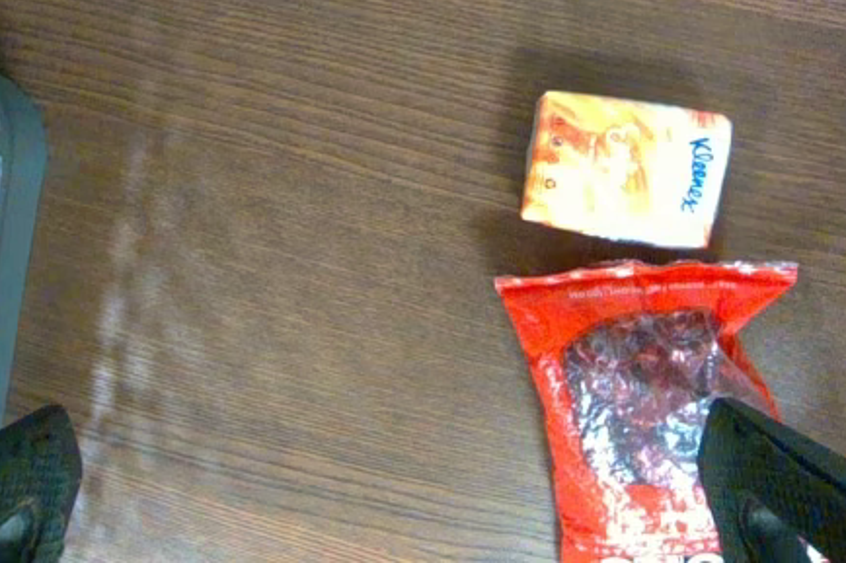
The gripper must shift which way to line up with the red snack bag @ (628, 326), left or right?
right
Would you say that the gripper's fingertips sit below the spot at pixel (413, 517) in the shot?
no
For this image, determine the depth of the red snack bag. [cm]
25
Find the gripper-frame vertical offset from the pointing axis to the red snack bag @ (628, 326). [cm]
down: 8
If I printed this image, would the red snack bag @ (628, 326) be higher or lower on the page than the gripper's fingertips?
higher
